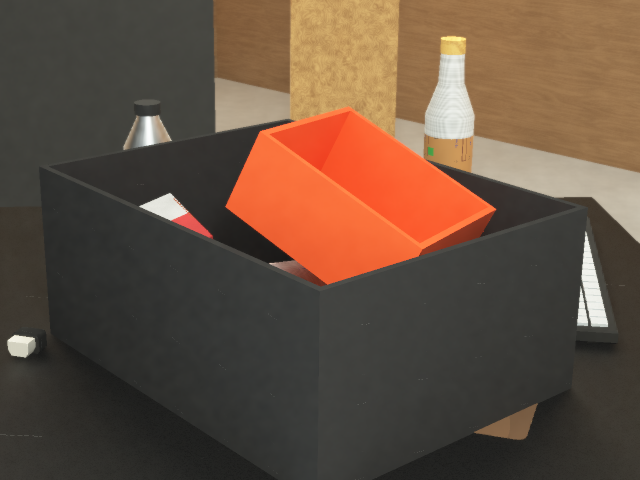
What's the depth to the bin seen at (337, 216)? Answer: Approximately 92.6 centimetres
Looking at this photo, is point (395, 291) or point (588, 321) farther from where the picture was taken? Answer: Point (588, 321)
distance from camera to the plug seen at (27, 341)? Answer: Approximately 110.3 centimetres
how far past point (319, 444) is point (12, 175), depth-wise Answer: Approximately 149.6 centimetres
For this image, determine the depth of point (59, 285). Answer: Approximately 112.5 centimetres
